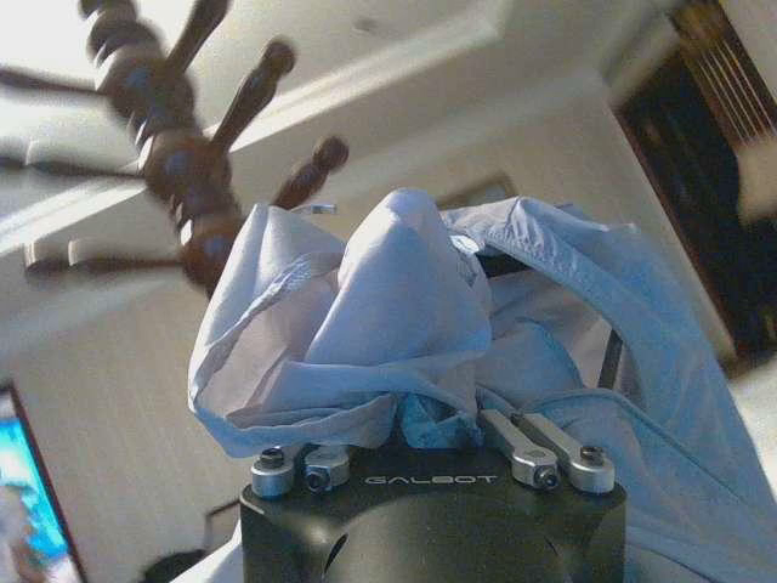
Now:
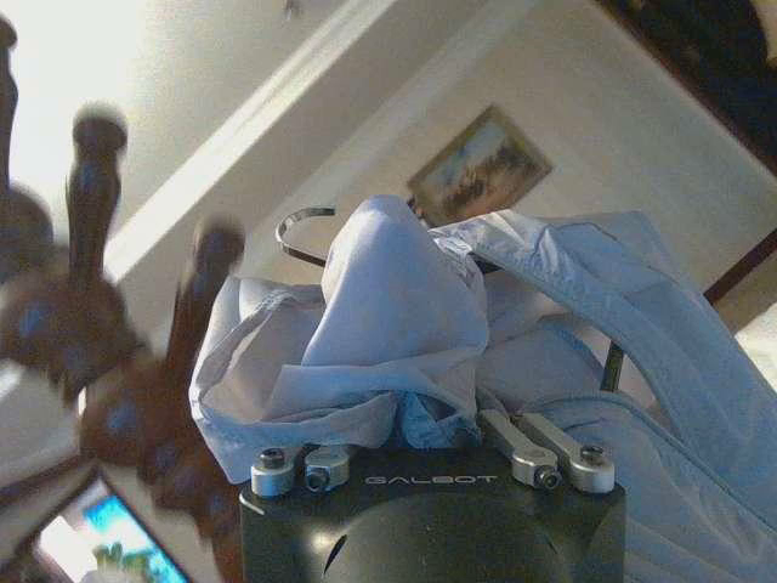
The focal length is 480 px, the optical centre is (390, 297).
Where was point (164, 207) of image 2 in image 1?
hidden
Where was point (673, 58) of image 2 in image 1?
[666, 189]
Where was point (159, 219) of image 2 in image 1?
hidden
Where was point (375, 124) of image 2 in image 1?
[398, 152]
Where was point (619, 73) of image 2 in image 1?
[620, 185]
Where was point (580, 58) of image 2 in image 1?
[592, 161]
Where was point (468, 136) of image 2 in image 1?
[475, 192]
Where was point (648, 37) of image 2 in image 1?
[652, 164]
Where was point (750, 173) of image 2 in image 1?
[701, 308]
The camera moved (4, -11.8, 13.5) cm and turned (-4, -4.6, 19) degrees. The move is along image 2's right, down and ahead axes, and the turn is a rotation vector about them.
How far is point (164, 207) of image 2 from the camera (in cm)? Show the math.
Same point in image 1: hidden, so can't triangulate
Estimated depth ~ 236.9 cm
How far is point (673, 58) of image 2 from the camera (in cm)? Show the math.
Same point in image 1: (666, 189)
Lens distortion: small
Corrected for the turn = (666, 189) rotated by (4, 4.6, -19) degrees = (666, 50)
Disparity in y = 50 - 58 = -8 px, too small to triangulate
Estimated depth ~ 286.1 cm
